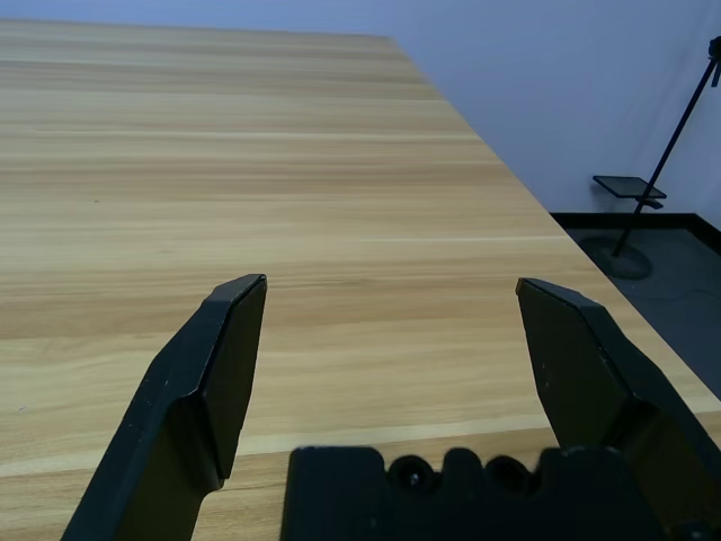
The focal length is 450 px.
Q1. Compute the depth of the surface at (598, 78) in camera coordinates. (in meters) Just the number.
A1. 1.391

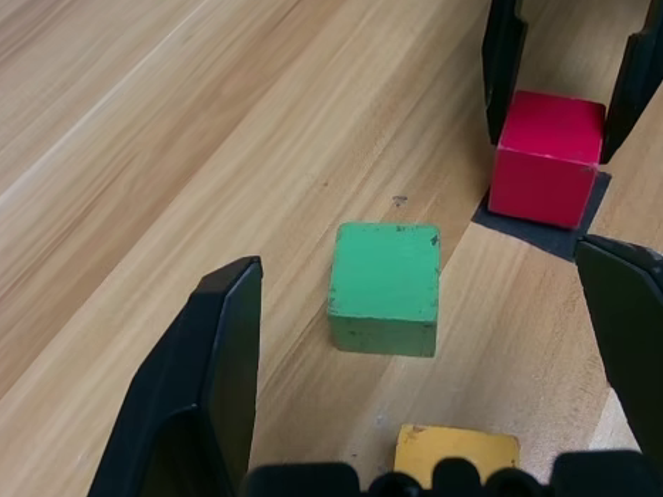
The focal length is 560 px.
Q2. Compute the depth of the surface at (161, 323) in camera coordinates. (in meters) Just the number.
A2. 0.251

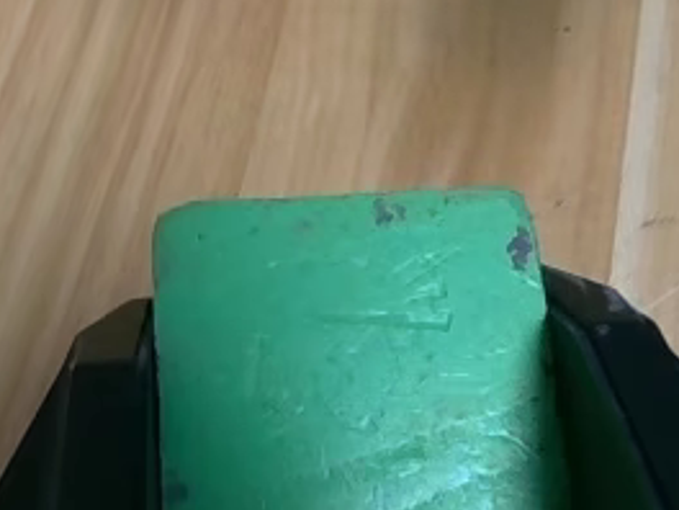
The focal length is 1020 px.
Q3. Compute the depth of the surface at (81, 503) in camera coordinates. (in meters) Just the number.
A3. 0.086

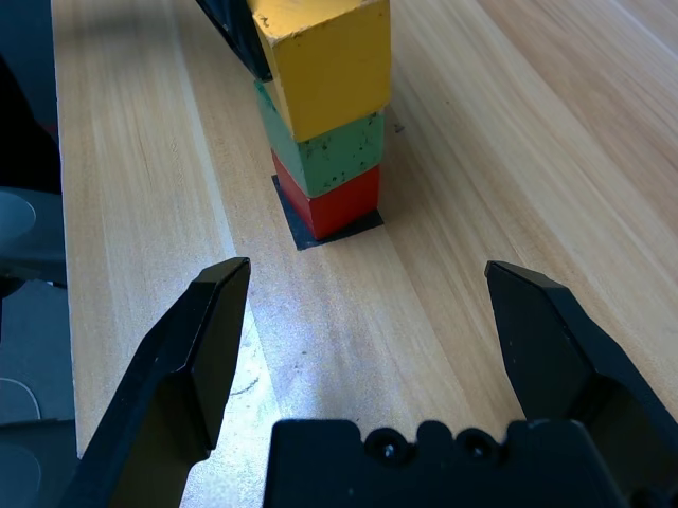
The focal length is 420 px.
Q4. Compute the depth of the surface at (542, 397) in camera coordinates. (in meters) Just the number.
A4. 0.097

